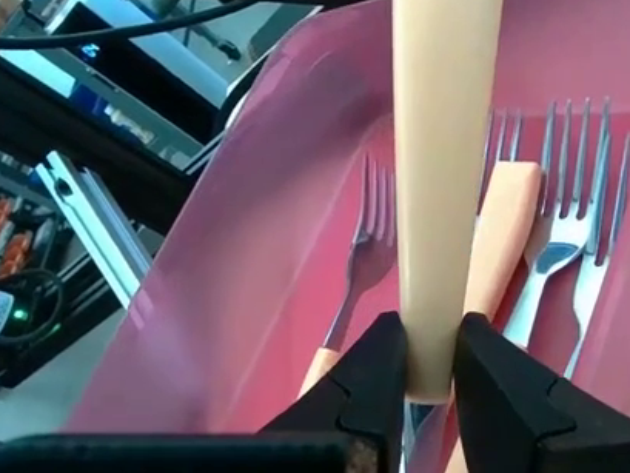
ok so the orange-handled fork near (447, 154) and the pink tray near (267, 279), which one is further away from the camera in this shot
That would be the pink tray.
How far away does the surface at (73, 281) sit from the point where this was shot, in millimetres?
It's roughly 450 millimetres from the lens.
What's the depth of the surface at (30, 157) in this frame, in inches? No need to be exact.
The surface at (30, 157) sits about 11 inches away.
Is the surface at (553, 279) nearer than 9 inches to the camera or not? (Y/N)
Y
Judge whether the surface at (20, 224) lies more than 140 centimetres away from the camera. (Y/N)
Y
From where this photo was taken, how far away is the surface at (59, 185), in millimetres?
About 297 millimetres.
